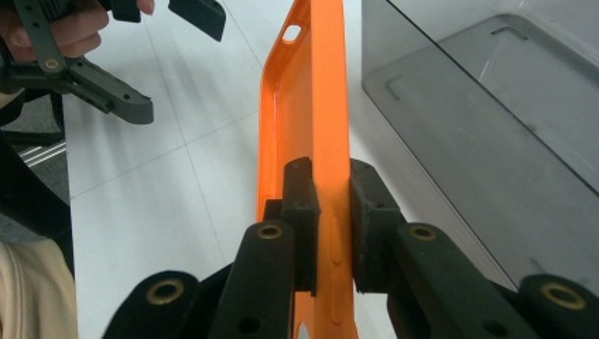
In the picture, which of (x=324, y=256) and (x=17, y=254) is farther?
(x=17, y=254)

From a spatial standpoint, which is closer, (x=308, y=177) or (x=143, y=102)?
(x=308, y=177)

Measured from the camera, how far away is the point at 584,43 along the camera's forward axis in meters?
0.251

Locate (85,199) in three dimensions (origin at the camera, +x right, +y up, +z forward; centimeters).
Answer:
(-17.9, -2.6, 25.7)

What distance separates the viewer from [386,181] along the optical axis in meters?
0.224

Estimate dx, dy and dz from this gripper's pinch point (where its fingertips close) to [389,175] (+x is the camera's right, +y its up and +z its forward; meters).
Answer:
(0.058, 0.001, 0.113)

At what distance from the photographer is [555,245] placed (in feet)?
0.436

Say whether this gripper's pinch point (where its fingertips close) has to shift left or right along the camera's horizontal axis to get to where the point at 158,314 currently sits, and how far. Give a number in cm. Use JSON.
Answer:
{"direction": "left", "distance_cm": 3.1}

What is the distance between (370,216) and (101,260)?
23.6 cm

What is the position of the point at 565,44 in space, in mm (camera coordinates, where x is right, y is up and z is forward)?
(221, 103, 253)

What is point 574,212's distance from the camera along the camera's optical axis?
115 millimetres

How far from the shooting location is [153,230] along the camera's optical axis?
0.234 meters

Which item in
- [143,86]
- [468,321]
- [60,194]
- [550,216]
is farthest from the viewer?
[60,194]

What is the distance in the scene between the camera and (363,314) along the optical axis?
0.187 m

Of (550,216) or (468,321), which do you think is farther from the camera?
(550,216)

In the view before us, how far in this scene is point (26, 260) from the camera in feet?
1.079

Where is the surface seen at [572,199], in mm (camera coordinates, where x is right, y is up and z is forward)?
(102, -12, 113)

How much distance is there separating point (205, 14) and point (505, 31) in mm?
254

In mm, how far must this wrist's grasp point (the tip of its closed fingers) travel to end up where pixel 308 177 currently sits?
22

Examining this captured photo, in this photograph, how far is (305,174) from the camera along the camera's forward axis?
93 millimetres

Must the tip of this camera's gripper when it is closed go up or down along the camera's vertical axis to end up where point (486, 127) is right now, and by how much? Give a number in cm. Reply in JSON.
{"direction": "up", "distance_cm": 2.5}

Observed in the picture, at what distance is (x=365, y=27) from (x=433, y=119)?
0.078 metres

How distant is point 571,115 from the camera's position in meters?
0.224

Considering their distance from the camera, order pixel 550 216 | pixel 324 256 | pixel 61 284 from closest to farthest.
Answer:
pixel 324 256
pixel 550 216
pixel 61 284

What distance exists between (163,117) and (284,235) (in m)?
0.258

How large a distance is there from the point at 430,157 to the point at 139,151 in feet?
0.786

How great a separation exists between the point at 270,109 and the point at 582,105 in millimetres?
230
